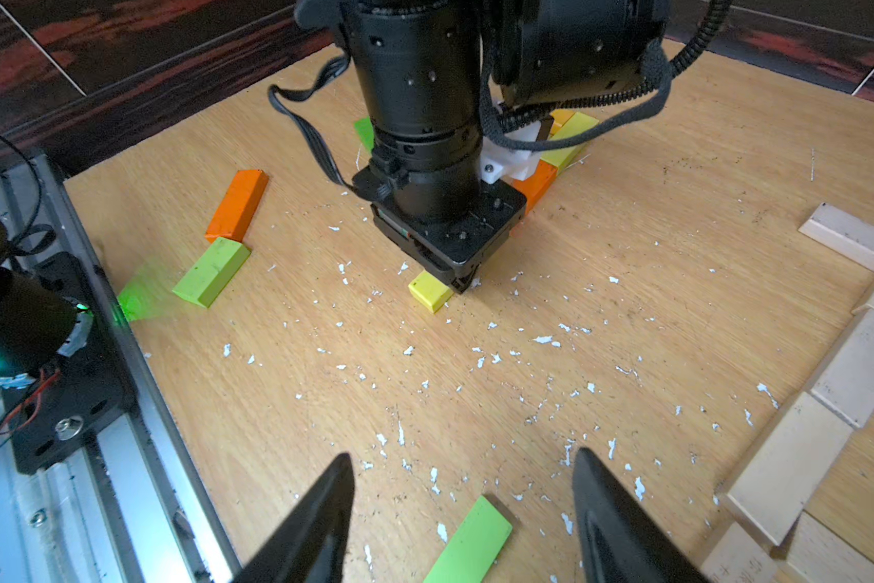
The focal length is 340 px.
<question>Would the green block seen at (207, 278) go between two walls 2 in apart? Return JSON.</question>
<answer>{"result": true}</answer>
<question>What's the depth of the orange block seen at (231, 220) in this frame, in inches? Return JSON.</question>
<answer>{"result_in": 13.5}</answer>
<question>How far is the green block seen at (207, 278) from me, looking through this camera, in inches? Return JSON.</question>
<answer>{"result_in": 12.1}</answer>
